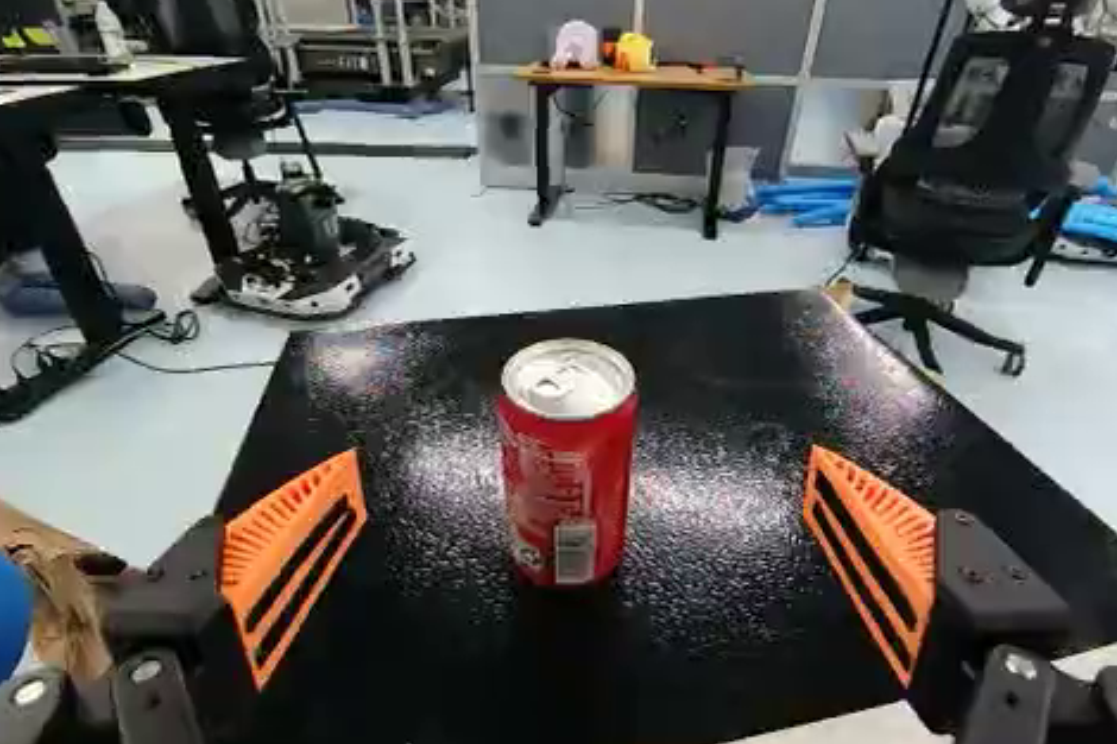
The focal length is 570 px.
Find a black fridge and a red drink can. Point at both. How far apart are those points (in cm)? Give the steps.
Black fridge: pixel (438, 664), depth ~ 23.7 cm
Red drink can: pixel (566, 462), depth ~ 22.0 cm
Offset in the image plane ~ 10.4 cm
Depth offset = 23.7 - 22.0 = 1.7 cm
Straight-line distance = sqrt(offset in the image plane**2 + depth offset**2) = sqrt(10.4**2 + 1.7**2) = 10.5 cm
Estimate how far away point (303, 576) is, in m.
0.15
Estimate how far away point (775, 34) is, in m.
2.73
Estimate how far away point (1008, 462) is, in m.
0.34
